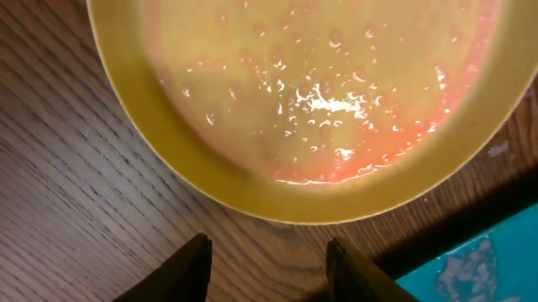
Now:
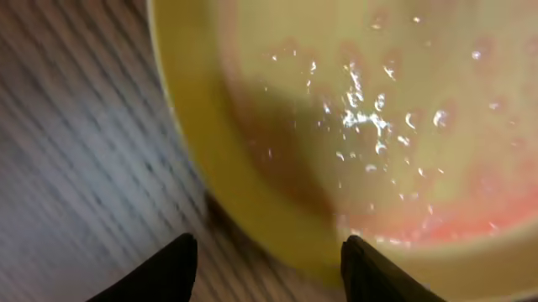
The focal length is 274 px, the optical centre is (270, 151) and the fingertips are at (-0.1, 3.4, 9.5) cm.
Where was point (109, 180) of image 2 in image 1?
[100, 175]
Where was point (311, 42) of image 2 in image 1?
[218, 52]
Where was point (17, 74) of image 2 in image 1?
[20, 111]
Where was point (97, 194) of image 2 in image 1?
[93, 187]
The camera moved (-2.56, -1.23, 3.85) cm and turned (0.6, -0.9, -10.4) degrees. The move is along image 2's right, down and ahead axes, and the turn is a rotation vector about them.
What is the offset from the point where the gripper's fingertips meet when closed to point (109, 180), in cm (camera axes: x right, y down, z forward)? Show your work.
Match in image 1: (100, 175)
Lens distortion: small
Without the rotation = (100, 175) rotated by (-0.6, 0.9, 10.4) degrees = (104, 147)
Shift in y = 147 - 180 = -33 px
Pixels from centre = 147 - 151 = -4 px
Depth = (focal length * move down - pixels from centre * move ahead) / shift = (274 * (-1.23) - (-4) * 3.85) / (-33) = (-337.02 - (-15.4)) / (-33) = -321.62 / (-33) = 9.7 cm
Right of the camera = (x - centre x) * depth / focal length = (109 - 270) * 9.7 / 274 = -5.7 cm
Down from the camera = (y - centre y) * depth / focal length = (180 - 151) * 9.7 / 274 = 1.0 cm
Offset = (right, down, depth) - fingertips = (-5.7, 1.0, 9.7) - (-0.1, 3.4, 9.5) = (-5.6, -2.4, 0.2) cm
Between the fingers? no
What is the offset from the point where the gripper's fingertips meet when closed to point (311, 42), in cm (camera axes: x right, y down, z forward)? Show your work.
Match in image 1: (218, 52)
Lens distortion: small
Without the rotation = (218, 52) rotated by (-0.6, 0.9, 10.4) degrees = (241, 48)
Shift in x = 241 - 311 = -70 px
Pixels from centre = 241 - 270 = -29 px
Depth = (focal length * move right - pixels from centre * move ahead) / shift = (274 * (-2.56) - (-29) * 3.85) / (-70) = (-701.44 - (-111.65)) / (-70) = -589.79 / (-70) = 8.4 cm
Right of the camera = (x - centre x) * depth / focal length = (311 - 270) * 8.4 / 274 = 1.3 cm
Down from the camera = (y - centre y) * depth / focal length = (42 - 151) * 8.4 / 274 = -3.3 cm
Offset = (right, down, depth) - fingertips = (1.3, -3.3, 8.4) - (-0.1, 3.4, 9.5) = (1.4, -6.7, -1.1) cm
Between the fingers? no
